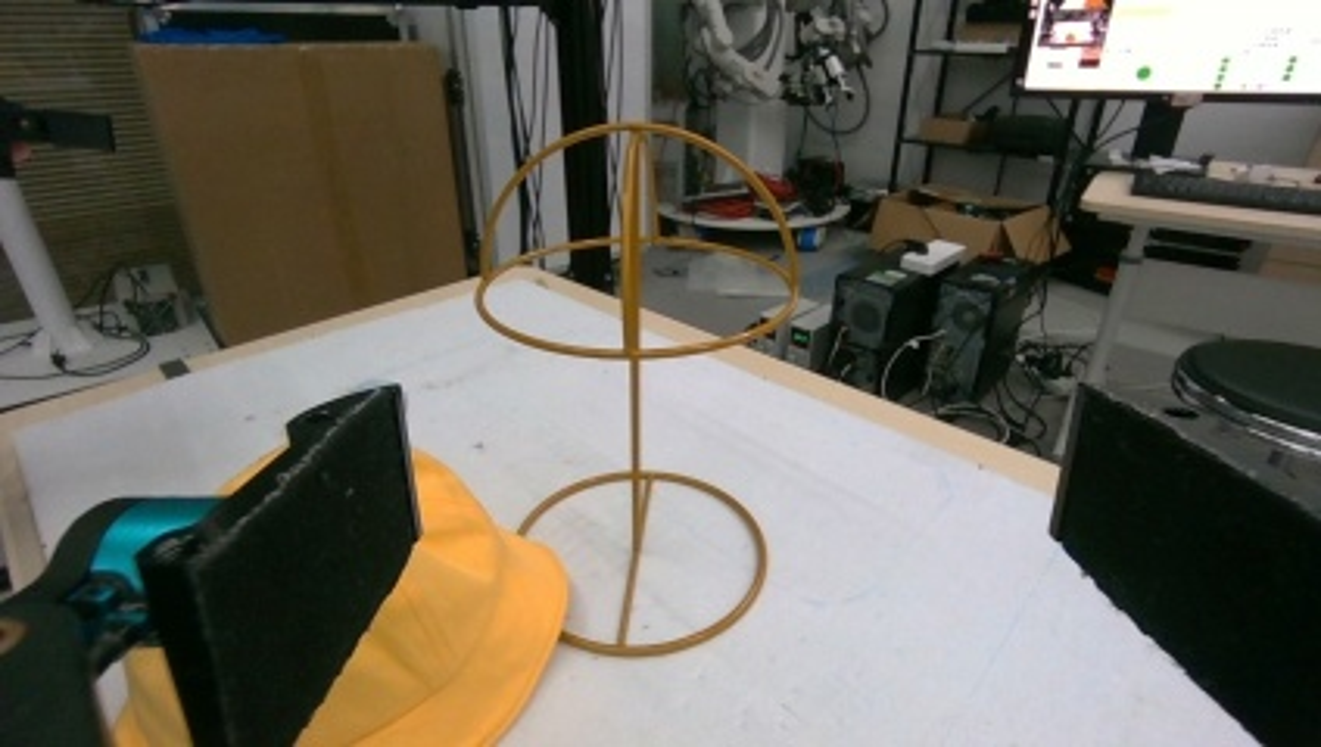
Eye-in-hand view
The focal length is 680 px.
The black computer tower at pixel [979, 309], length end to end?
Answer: I'd say 40.5 cm.
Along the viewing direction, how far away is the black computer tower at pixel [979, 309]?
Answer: About 178.0 cm from the camera.
